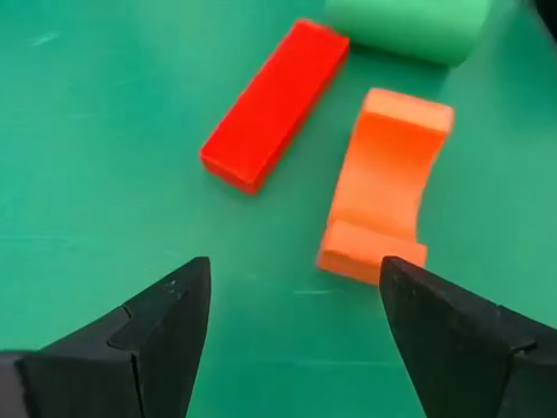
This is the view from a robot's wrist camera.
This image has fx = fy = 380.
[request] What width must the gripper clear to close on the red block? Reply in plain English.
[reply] Width-wise, the red block comes in at 25 millimetres.
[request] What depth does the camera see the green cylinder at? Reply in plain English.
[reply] In camera coordinates, the green cylinder has a depth of 145 millimetres.
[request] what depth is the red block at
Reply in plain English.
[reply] From the viewpoint of this photo, the red block is 143 millimetres away.
